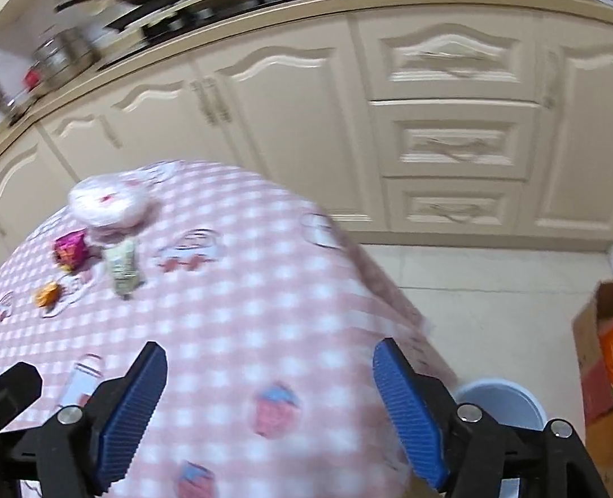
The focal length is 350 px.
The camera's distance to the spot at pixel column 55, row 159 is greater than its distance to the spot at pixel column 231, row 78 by 334 mm.
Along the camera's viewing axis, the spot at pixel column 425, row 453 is 72 mm out.
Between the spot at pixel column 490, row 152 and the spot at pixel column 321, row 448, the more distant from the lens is the spot at pixel column 490, row 152.
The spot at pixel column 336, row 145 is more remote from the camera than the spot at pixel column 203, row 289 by 615 mm.
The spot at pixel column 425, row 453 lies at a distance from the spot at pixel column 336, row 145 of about 860 mm.
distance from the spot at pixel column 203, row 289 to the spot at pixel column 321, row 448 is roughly 148 mm
